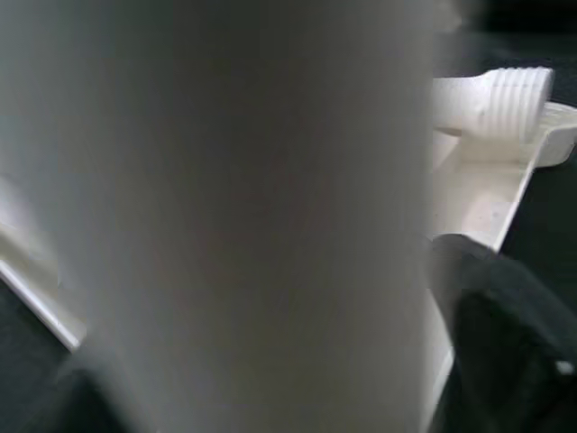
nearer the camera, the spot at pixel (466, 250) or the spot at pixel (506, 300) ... spot at pixel (506, 300)
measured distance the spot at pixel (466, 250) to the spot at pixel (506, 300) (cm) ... 2.5
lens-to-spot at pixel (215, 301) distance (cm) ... 12.7
